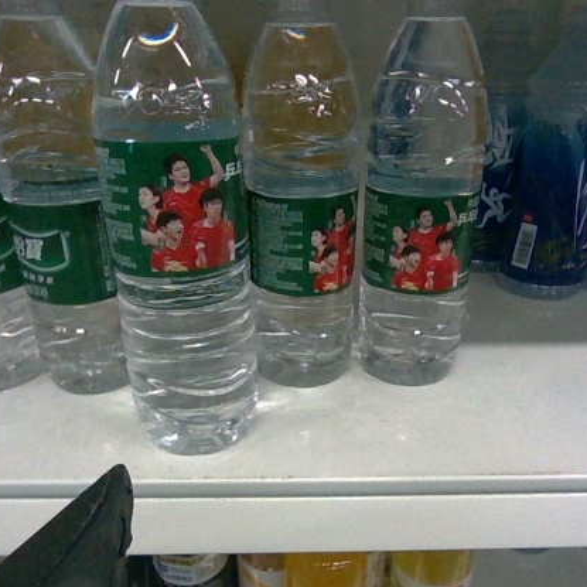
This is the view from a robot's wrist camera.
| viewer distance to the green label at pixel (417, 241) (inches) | 11.7 |
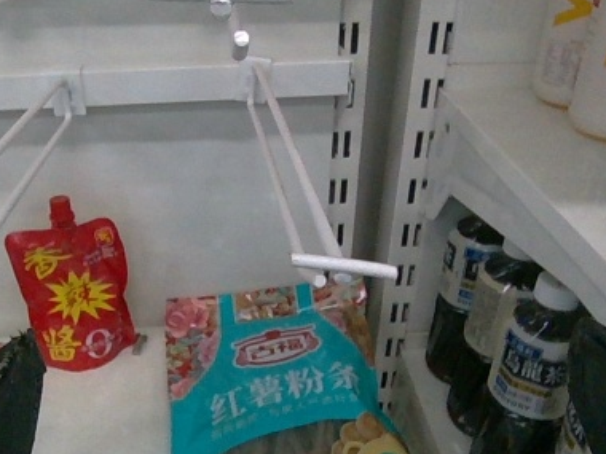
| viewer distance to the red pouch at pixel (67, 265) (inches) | 21.7 |
